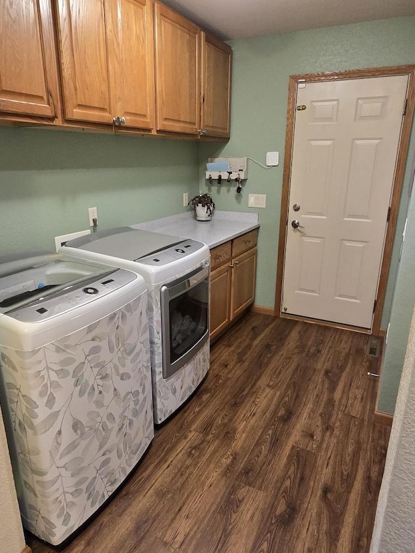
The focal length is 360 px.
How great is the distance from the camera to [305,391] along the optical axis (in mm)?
2416

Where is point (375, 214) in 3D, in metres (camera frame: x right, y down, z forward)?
(1.34, -0.50, 2.91)

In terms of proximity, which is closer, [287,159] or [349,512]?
[349,512]

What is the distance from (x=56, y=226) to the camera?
6.82ft

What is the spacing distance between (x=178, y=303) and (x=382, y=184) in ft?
6.39

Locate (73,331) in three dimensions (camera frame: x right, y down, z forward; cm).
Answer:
(-46, 19, 125)

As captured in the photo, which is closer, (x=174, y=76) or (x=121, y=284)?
(x=121, y=284)

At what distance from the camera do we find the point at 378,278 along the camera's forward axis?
3024 mm

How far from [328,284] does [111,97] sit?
230cm

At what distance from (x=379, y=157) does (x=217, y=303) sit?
168 centimetres

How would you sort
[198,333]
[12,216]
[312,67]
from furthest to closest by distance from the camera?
[312,67] > [198,333] > [12,216]

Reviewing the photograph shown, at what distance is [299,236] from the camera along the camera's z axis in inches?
127

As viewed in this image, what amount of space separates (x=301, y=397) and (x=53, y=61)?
7.44ft

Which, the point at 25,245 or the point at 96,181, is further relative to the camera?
the point at 96,181

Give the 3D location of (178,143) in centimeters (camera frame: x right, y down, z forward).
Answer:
(-24, -113, 308)

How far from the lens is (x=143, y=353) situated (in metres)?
1.67

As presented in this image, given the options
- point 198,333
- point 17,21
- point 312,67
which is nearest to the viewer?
point 17,21

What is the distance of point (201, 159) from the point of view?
343cm

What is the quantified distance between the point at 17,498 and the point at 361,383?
82.8 inches

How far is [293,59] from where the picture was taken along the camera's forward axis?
2.89 m

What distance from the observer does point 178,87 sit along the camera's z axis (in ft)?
7.93

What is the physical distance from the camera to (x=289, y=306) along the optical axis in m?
3.44

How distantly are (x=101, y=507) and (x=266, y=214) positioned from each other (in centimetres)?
253
